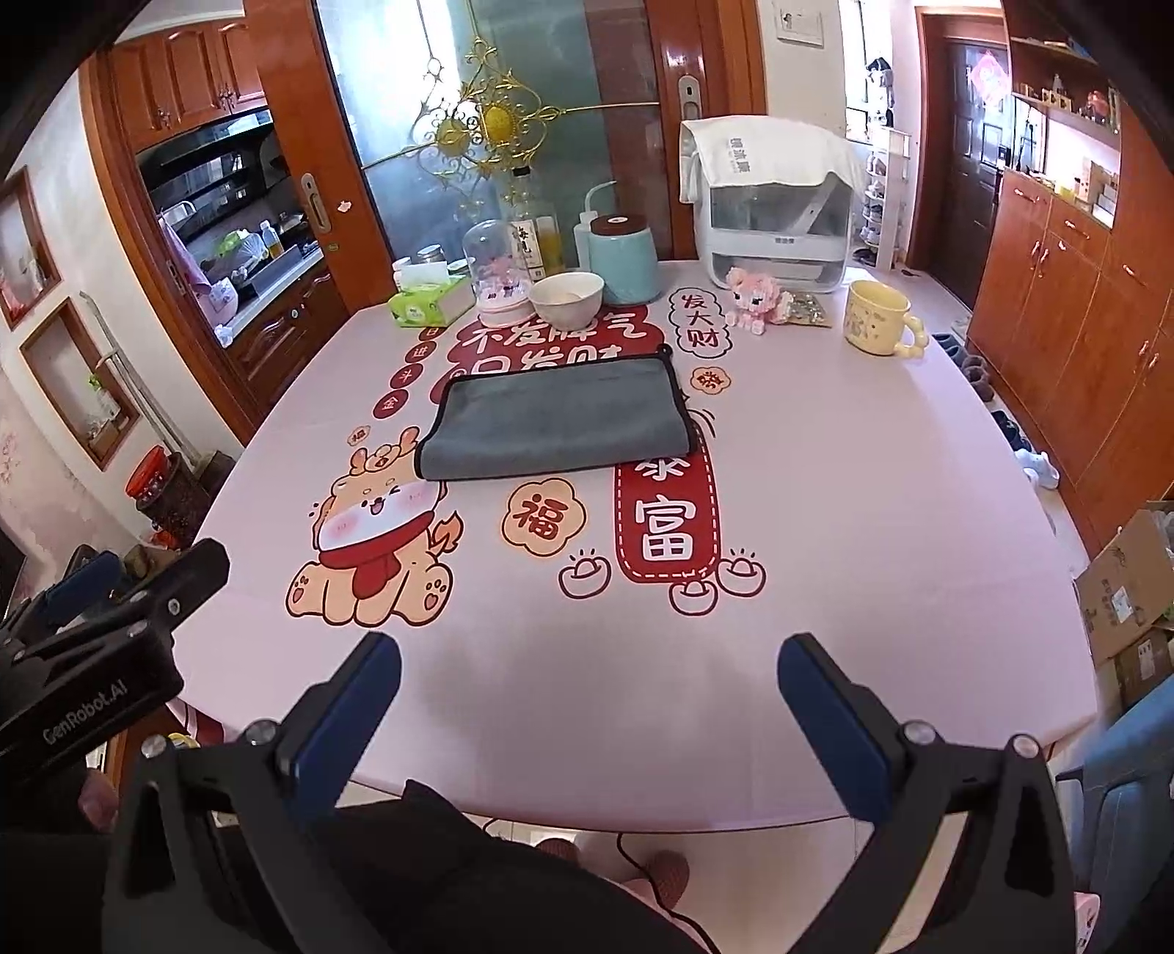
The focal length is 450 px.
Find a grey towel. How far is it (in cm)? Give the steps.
Location: (609, 412)
Edge pixels: (424, 439), (683, 399)
Size in pixels = √((683 − 424)² + (439 − 399)²) = 262 px
Actual size ≈ 29.1 cm
Distance = focal length × actual size ÷ size in pixels = 450 × 29.1 ÷ 262 = 50.0 cm
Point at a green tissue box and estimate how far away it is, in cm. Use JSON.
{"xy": [425, 306], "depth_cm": 68.3}
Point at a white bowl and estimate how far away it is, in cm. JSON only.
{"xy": [569, 299], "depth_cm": 62.9}
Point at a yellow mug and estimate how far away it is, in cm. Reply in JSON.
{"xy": [878, 316], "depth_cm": 46.6}
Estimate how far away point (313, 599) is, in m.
0.396
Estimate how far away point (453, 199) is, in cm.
72.9
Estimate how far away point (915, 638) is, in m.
0.288
